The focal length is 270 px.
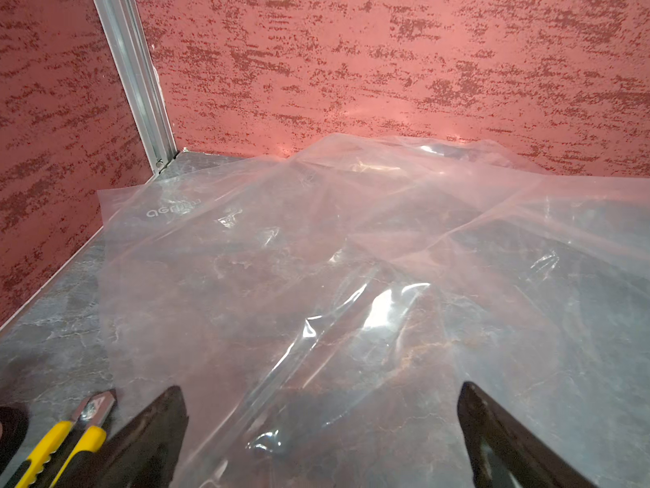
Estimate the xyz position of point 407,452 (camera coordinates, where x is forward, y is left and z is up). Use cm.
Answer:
(17.1, -5.1, -12.1)

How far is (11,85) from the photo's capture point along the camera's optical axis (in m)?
0.238

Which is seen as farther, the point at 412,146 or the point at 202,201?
the point at 412,146

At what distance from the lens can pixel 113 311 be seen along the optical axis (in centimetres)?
22.1

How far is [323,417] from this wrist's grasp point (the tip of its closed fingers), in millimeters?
102

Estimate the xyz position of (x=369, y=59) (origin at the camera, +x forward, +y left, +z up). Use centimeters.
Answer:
(35.7, -5.8, 22.6)

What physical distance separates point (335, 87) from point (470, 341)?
0.337 metres

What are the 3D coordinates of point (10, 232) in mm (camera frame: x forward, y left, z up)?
(253, 297, 10)

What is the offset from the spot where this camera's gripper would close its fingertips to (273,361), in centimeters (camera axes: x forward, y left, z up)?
(10.7, 3.7, -3.2)

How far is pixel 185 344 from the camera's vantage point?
0.677 ft

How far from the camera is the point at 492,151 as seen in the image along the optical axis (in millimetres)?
412

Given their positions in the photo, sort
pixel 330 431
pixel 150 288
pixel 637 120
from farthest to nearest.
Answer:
pixel 637 120 > pixel 150 288 > pixel 330 431

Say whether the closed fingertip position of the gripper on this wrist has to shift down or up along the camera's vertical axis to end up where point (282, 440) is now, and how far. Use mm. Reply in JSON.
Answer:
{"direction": "down", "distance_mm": 64}

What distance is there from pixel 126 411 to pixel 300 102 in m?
0.382

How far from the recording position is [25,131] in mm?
255

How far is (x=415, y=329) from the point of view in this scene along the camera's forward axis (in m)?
0.232

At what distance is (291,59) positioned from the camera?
1.198ft

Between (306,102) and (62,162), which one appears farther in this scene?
(306,102)

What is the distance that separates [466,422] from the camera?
0.299 ft

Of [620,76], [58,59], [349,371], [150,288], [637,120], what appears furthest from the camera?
[637,120]

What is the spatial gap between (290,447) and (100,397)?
12.4 cm

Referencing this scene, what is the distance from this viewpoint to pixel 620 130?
1.258ft

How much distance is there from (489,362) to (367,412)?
107 millimetres

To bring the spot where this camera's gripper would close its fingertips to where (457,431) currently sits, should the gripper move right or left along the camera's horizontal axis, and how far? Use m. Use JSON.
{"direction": "right", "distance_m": 0.088}

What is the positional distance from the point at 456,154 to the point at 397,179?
9.5cm

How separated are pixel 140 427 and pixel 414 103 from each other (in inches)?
16.81

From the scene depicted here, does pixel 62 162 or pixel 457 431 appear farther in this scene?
pixel 62 162
